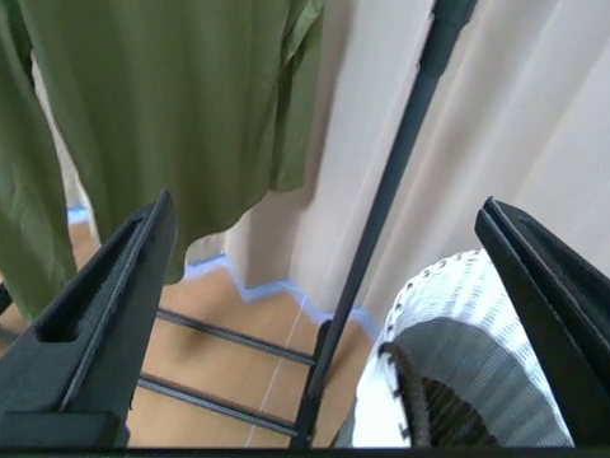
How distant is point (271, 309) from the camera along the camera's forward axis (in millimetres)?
996

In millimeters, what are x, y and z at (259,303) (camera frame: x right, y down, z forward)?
(-108, 180, 1005)

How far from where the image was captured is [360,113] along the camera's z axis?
65.5 centimetres

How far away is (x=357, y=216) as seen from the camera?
0.806 m

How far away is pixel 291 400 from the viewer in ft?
2.861

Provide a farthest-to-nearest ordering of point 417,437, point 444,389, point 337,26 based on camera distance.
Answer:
point 444,389 → point 337,26 → point 417,437

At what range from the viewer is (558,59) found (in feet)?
1.785

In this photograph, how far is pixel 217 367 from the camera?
89.5 cm

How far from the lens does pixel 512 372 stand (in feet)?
2.271

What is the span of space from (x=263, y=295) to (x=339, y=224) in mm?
307

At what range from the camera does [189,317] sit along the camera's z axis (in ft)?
3.123

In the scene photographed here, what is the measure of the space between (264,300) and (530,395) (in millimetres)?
580

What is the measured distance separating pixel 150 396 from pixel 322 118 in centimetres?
63.8

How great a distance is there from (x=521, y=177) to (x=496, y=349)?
0.292 meters

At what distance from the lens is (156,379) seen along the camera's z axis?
2.812 ft

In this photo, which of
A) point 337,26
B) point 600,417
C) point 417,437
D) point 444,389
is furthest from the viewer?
point 444,389

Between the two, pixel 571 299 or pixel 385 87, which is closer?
pixel 571 299

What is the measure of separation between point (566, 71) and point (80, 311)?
0.648 metres

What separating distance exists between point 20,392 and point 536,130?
2.270 feet

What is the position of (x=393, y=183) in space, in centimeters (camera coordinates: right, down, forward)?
(10.1, -5.1, 47.8)

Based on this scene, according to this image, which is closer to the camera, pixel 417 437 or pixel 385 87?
pixel 417 437

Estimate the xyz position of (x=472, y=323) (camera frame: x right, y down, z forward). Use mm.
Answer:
(289, 164, 722)

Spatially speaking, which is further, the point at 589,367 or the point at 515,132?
the point at 515,132
